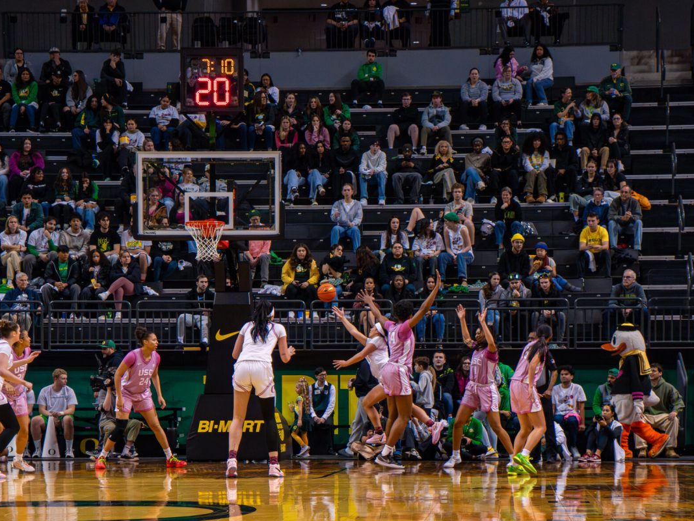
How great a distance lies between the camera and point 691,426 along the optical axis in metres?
19.3

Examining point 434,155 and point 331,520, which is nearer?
point 331,520

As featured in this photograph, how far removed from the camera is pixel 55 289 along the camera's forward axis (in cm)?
2071

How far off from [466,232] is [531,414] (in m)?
7.95

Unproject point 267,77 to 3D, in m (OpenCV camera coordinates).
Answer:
(-1.94, -4.46, 26.70)

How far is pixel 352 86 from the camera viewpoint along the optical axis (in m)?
27.8

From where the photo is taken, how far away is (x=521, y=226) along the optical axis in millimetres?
22648

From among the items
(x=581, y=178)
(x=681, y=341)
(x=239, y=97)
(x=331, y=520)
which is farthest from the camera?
(x=581, y=178)

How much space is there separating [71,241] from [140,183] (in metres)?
6.30

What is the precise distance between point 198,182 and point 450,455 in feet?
19.6

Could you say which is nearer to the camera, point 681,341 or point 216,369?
point 216,369

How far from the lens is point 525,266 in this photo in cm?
2108

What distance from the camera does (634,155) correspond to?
2596 cm

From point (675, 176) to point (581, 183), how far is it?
288cm

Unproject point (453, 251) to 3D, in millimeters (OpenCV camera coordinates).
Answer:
(2113, -175, 21804)

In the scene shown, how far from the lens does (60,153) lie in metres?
26.9

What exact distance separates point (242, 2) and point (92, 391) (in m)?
15.7

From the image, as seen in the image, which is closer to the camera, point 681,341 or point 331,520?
point 331,520

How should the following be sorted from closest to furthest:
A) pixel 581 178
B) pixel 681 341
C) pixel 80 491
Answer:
pixel 80 491, pixel 681 341, pixel 581 178

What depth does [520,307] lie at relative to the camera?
19251 millimetres

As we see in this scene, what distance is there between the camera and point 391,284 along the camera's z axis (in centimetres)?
2003

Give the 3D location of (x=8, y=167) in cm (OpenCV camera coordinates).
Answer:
(-775, -212, 2497)

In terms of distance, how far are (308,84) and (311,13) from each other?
2796mm
